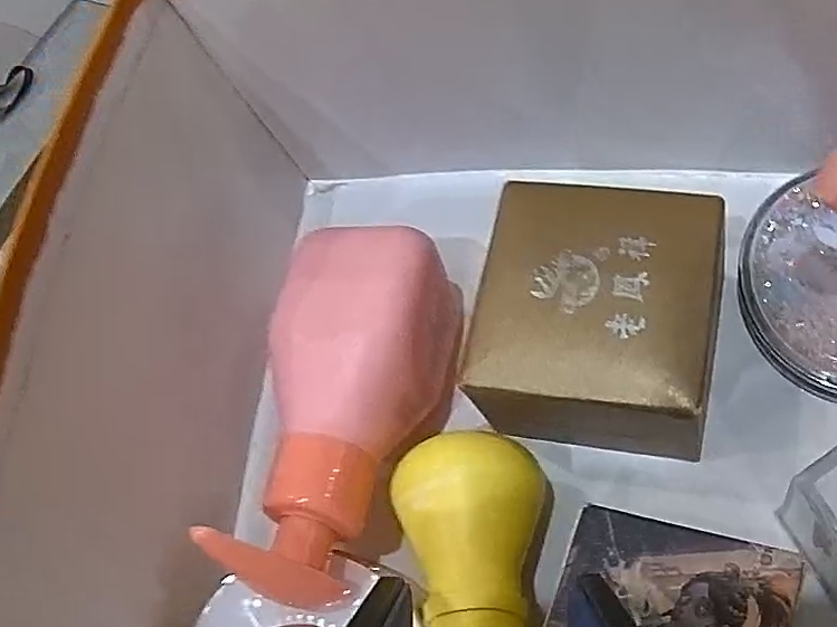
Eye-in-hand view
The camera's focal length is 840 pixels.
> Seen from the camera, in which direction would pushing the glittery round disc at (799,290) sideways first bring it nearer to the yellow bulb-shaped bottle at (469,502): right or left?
Left.
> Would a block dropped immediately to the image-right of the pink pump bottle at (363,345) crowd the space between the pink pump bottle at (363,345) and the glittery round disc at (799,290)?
Yes.
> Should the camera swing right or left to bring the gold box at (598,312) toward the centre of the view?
Right.
